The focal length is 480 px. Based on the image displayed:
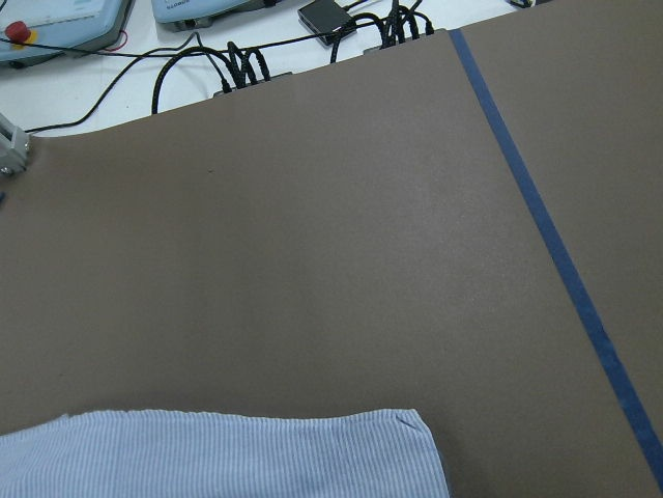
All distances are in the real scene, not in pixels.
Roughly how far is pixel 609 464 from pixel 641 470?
1.4 centimetres

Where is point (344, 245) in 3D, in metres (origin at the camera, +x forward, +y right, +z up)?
(0.320, 0.008, 0.001)

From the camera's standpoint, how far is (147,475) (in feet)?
0.889

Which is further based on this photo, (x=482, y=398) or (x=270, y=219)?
(x=270, y=219)

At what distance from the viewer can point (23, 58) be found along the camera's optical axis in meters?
0.638

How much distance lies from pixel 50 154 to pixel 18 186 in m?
0.037

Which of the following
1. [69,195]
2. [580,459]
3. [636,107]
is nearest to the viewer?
[580,459]

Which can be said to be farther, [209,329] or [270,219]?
[270,219]

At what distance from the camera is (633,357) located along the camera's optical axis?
0.836 feet

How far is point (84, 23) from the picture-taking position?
63.5 centimetres

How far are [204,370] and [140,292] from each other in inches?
3.11

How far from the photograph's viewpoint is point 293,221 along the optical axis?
0.336m

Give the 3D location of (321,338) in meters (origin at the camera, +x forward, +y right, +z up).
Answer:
(0.292, -0.007, -0.056)

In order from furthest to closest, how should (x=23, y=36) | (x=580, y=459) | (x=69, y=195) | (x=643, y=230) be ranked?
(x=23, y=36), (x=69, y=195), (x=643, y=230), (x=580, y=459)

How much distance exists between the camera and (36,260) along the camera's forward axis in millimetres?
361

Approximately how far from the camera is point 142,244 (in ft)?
1.150

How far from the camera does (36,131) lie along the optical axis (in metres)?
0.599

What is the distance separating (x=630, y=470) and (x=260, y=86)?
36.5 centimetres

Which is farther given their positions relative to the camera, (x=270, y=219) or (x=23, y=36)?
(x=23, y=36)

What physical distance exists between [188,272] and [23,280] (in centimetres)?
13.1

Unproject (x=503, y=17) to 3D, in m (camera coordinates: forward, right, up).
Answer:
(0.394, 0.141, 0.190)

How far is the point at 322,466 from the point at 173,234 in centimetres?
19.2

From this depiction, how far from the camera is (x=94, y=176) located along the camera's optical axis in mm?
392
